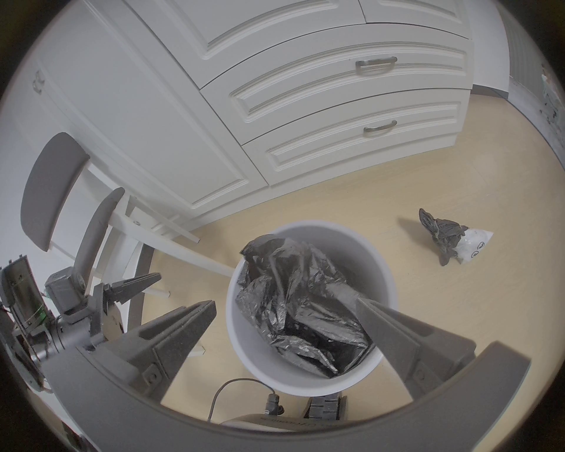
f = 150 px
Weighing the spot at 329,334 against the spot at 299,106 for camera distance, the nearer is the spot at 329,334.
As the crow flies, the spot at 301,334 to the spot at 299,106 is 45 centimetres.
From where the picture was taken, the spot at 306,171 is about 49 centimetres away.
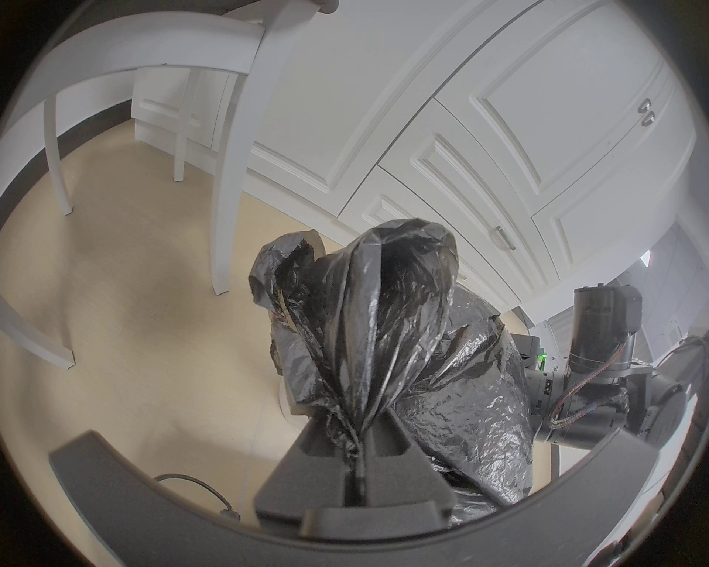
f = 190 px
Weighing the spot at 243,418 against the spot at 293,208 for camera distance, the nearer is the spot at 243,418.
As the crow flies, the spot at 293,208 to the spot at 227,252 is 31 centimetres.
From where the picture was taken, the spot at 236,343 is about 30 centimetres away.
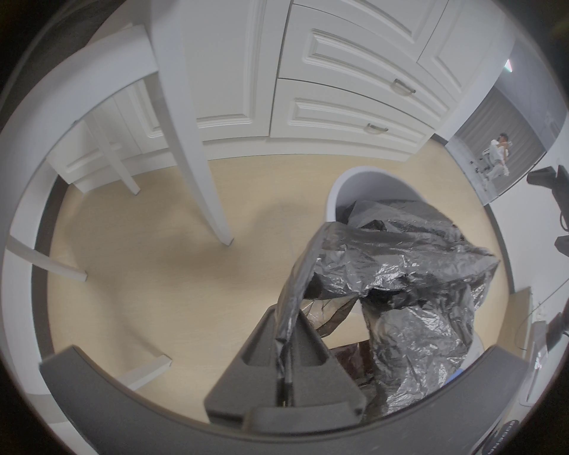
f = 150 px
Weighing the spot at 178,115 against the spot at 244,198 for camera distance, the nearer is the spot at 178,115.
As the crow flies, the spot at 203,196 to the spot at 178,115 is 11 centimetres.
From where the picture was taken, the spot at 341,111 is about 39 centimetres away.
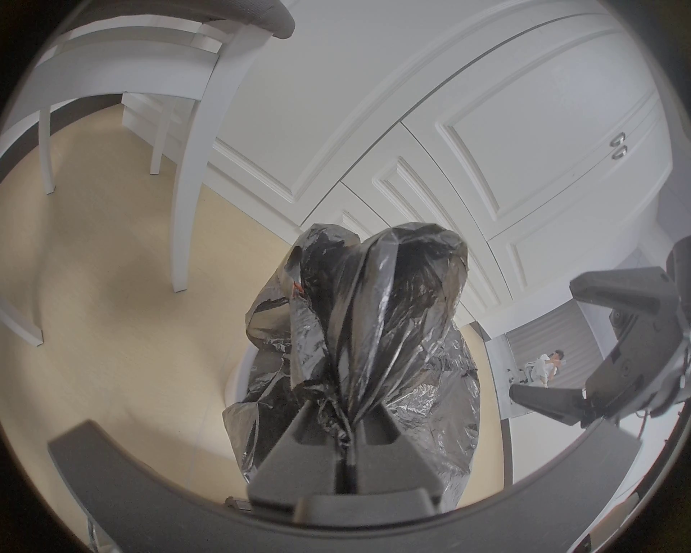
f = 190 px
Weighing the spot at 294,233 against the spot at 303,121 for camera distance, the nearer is the spot at 303,121.
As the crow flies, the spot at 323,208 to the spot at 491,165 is 42 centimetres.
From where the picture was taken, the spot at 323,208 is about 46 centimetres away.
